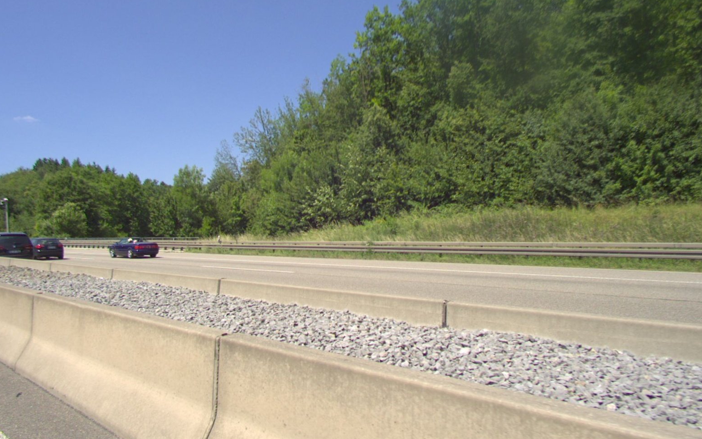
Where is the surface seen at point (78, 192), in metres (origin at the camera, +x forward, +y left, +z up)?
(72.72, 45.75, 4.34)

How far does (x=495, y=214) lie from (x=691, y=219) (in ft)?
27.2

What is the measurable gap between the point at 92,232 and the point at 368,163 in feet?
191

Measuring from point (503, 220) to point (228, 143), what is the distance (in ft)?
182

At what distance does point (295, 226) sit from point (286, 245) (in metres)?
6.28

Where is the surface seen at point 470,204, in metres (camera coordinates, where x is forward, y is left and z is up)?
(28.83, -7.39, 0.88)

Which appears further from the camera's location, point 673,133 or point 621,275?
point 673,133

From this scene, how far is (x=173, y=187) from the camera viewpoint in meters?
51.9

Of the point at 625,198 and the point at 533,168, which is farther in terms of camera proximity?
the point at 533,168

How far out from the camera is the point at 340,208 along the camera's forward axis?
3537cm

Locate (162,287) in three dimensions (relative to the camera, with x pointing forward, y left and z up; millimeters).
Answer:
(6932, 2987, -1038)

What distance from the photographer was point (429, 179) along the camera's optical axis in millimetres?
31102

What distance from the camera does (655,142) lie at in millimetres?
23689

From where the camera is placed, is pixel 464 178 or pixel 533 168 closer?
pixel 533 168

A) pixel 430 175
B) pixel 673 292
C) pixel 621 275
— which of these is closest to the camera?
pixel 673 292

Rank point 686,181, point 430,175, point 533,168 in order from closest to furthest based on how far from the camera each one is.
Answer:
point 686,181 → point 533,168 → point 430,175

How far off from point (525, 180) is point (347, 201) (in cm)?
1252

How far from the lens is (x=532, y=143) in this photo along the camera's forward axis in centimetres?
2884

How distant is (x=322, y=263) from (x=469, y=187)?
37.5 feet

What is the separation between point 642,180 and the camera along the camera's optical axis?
77.2 feet

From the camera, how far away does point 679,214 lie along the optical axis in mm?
20943

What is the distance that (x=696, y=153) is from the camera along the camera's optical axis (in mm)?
22369

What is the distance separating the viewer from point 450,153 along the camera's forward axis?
30885 millimetres
